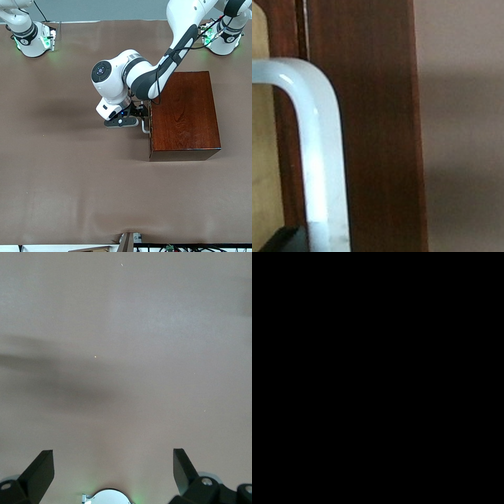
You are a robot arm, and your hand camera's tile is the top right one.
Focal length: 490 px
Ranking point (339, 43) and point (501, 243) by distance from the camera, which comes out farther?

point (501, 243)

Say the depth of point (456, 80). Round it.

~0.29 m

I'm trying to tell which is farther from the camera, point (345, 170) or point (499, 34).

point (499, 34)

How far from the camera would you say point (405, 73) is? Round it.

~0.29 m

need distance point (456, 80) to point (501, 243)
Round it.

~0.10 m

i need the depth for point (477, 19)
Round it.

~0.28 m

